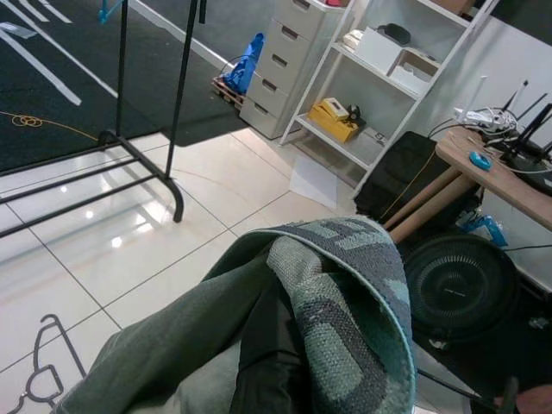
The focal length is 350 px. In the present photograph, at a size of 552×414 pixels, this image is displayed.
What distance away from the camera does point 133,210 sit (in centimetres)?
123.6

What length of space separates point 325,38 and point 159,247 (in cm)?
126.1

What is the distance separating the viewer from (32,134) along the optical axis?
126.9 centimetres

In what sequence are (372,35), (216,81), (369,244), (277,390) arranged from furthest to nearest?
(216,81)
(372,35)
(369,244)
(277,390)

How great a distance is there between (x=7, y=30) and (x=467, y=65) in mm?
2187

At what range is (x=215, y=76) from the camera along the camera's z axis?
2170 mm

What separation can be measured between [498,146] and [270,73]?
112.0 centimetres

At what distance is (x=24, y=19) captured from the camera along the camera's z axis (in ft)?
5.680

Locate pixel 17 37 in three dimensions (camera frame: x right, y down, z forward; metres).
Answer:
(-1.221, -0.783, 1.613)

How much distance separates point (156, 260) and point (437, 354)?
1126 mm

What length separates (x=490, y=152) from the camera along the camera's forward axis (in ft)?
3.809

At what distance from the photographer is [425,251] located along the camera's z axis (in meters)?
0.992

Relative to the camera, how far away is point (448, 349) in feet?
4.531

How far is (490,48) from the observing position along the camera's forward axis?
5.250 ft

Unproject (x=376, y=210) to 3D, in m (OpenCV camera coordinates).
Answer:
(0.496, 0.027, 1.773)

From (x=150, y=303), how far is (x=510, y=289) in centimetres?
104.1

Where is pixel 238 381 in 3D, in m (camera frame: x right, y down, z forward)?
(-0.008, 0.036, 0.071)

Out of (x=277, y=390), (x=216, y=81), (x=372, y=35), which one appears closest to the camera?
(x=277, y=390)

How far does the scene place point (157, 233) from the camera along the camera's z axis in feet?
3.977

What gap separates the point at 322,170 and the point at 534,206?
3.597 feet

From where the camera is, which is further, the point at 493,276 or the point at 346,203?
the point at 346,203

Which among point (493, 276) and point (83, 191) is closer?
point (493, 276)

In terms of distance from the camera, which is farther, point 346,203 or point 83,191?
point 346,203
